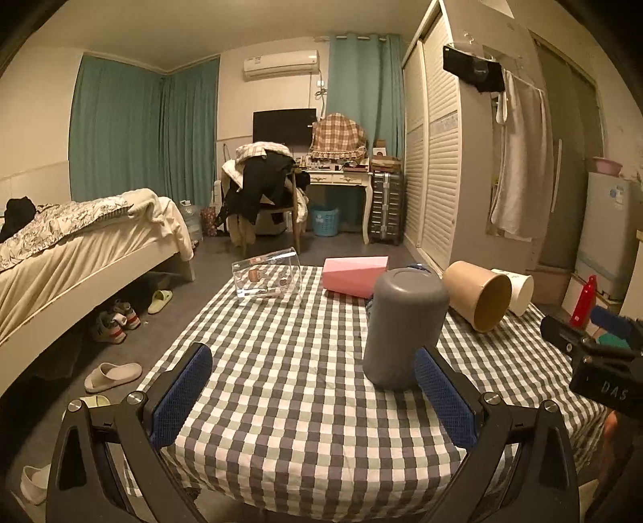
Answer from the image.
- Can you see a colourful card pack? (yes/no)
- No
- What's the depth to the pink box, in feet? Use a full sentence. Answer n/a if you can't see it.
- As far as I can tell, the pink box is 1.2 feet from the camera.
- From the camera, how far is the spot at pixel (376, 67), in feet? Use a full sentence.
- Looking through the camera, the spot at pixel (376, 67) is about 6.5 feet away.
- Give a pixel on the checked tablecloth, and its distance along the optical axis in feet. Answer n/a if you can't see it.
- (289, 362), 0.8 feet
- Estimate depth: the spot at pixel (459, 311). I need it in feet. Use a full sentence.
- The camera's distance to the spot at pixel (459, 311) comes out to 1.0 feet.
